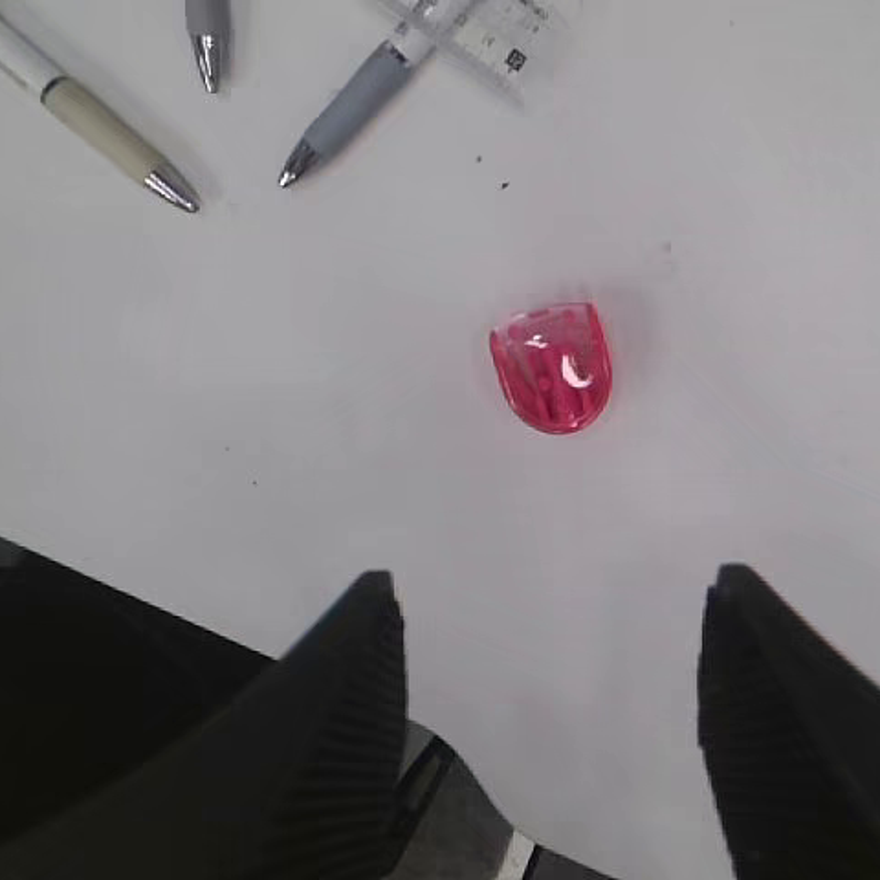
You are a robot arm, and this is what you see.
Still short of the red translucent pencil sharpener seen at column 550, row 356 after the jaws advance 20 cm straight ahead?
no

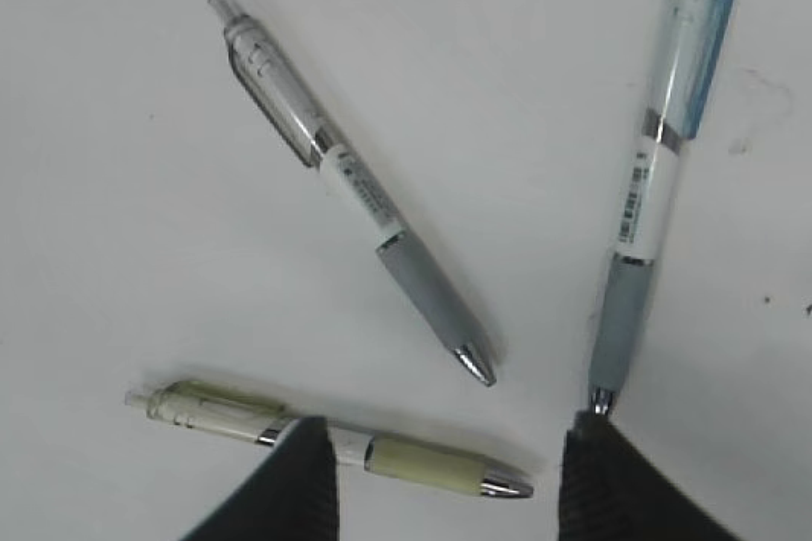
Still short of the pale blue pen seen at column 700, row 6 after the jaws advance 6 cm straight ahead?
yes

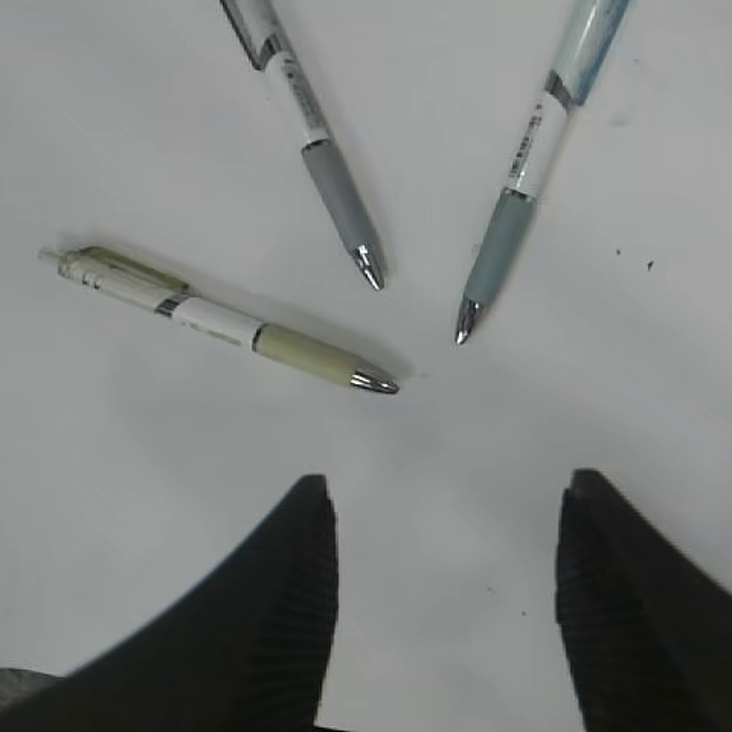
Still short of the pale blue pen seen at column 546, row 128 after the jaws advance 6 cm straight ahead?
yes

